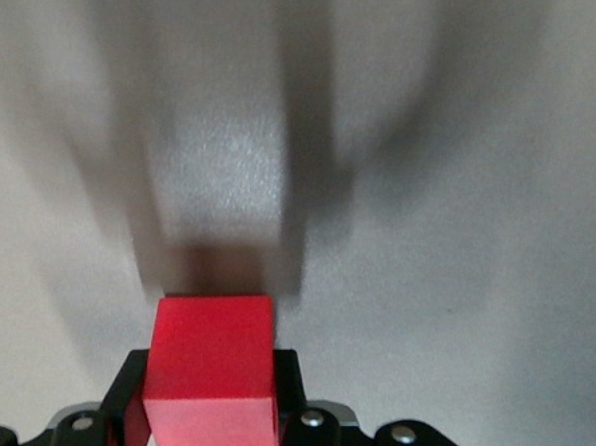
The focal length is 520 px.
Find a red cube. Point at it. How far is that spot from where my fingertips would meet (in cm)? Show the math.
Where the fingertips would meet: pixel (212, 375), depth ≈ 16.4 cm
Red cube: pixel (215, 375), depth ≈ 14.1 cm
Ahead = object depth - fingertip depth = 14.1 - 16.4 = -2.3 cm
Right of the fingertips ≈ 0.2 cm
Down from the fingertips ≈ -0.8 cm
Straight-line distance = sqrt(ahead^2 + right^2 + down^2) = sqrt((-2.3)^2 + 0.2^2 + (-0.8)^2) = 2.4 cm
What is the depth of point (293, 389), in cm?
13.3
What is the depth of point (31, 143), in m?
0.143
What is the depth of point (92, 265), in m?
0.168
